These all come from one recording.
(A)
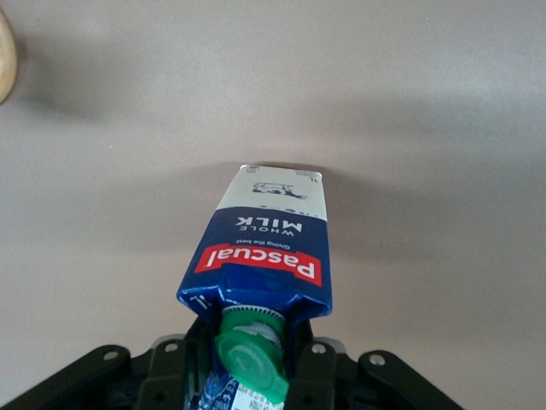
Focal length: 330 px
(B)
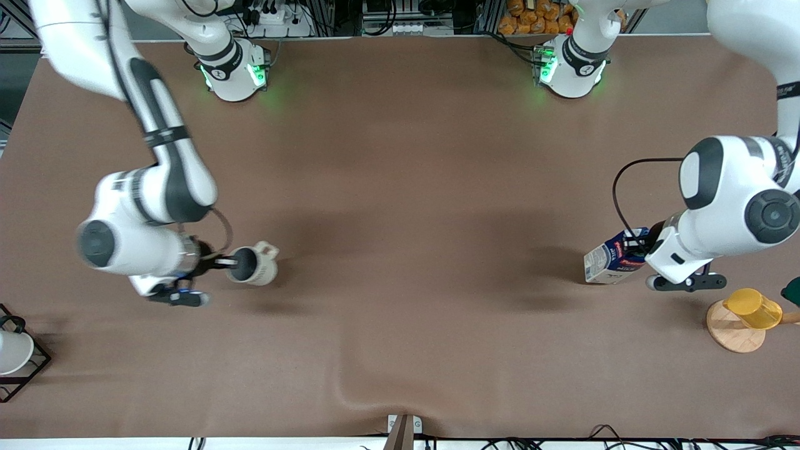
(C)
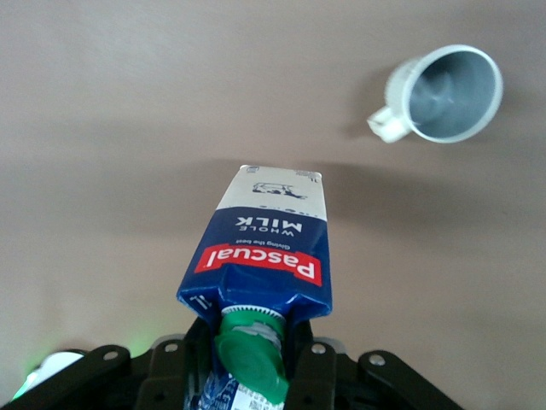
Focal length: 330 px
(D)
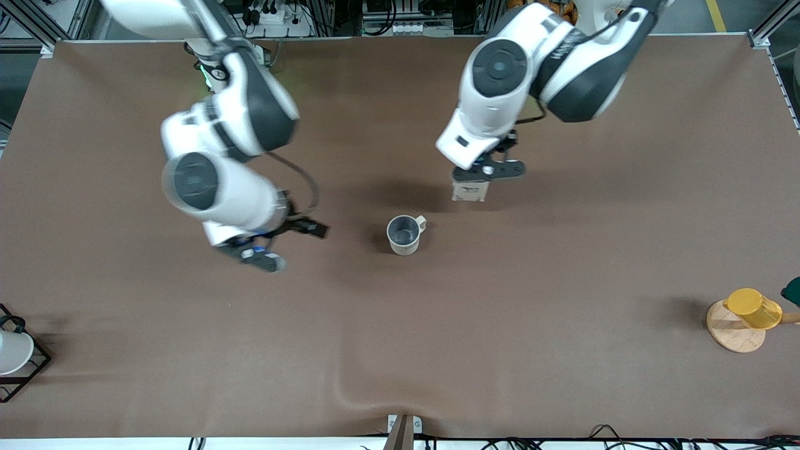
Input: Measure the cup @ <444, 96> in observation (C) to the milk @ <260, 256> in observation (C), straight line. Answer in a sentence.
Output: The distance of the cup @ <444, 96> in observation (C) from the milk @ <260, 256> in observation (C) is about 336 mm.
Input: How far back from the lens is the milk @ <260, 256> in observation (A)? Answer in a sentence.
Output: The camera's distance to the milk @ <260, 256> in observation (A) comes out to 155 mm.
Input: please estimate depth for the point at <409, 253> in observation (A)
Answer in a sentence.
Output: The camera is separated from the point at <409, 253> in observation (A) by 362 mm.
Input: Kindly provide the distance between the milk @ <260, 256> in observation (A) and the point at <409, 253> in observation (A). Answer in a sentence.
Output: As the crow flies, the milk @ <260, 256> in observation (A) to the point at <409, 253> in observation (A) is 259 mm.
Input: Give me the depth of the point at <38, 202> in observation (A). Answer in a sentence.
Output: The camera's distance to the point at <38, 202> in observation (A) comes out to 371 mm.
